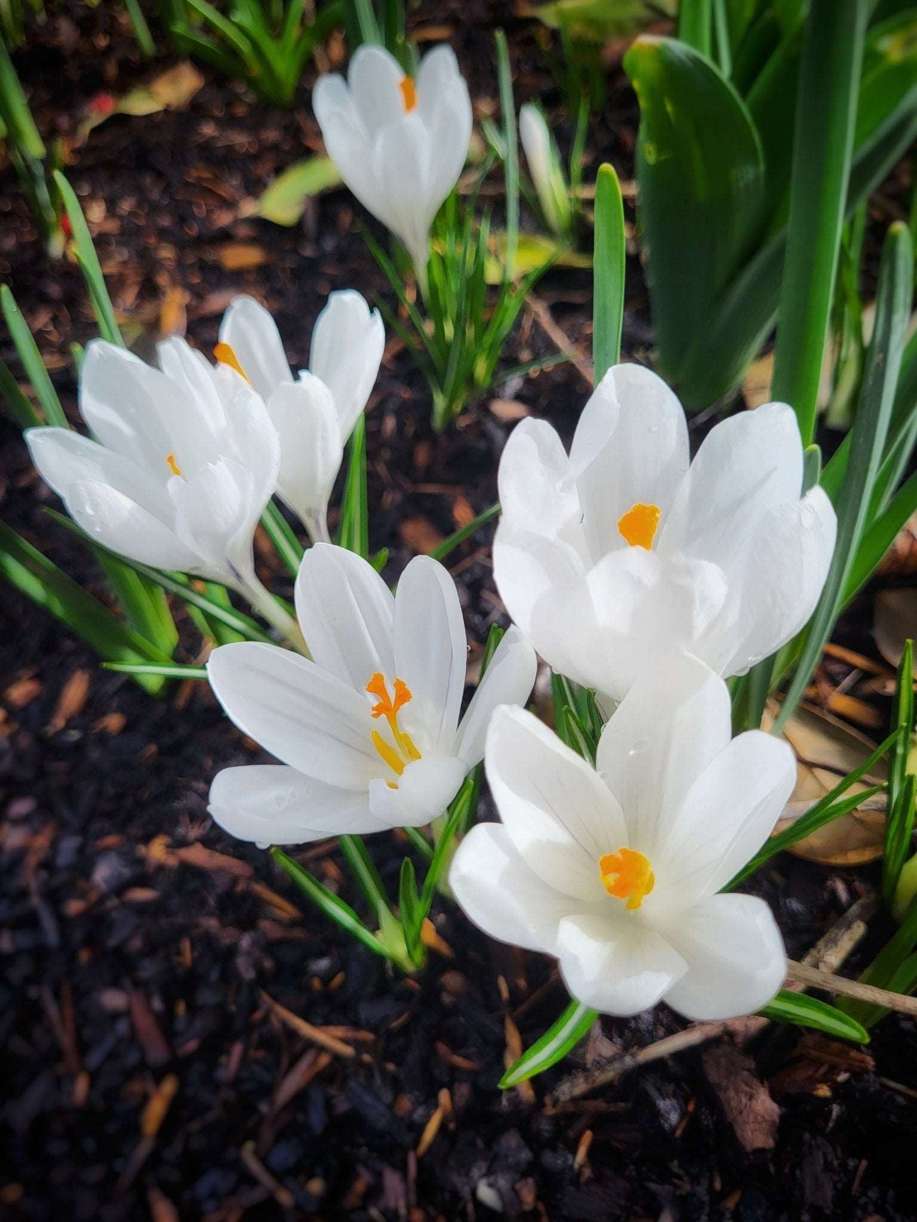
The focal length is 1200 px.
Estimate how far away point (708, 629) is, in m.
0.181
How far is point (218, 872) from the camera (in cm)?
27.9
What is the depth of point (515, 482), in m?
0.185
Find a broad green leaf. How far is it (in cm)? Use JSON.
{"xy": [694, 190], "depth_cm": 28.4}
